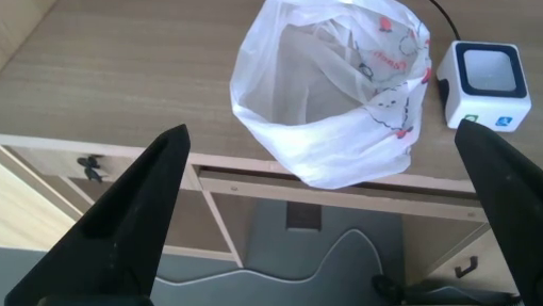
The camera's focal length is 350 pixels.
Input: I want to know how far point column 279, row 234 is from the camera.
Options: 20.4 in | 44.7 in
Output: 44.7 in
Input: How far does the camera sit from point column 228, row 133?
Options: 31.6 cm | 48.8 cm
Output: 48.8 cm
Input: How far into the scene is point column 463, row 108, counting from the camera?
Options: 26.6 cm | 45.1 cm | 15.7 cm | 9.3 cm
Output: 45.1 cm
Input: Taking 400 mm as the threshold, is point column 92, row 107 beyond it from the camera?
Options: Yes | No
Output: Yes
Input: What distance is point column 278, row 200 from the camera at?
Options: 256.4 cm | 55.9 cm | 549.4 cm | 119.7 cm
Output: 119.7 cm
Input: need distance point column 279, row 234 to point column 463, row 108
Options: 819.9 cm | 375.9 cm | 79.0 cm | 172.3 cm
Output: 79.0 cm
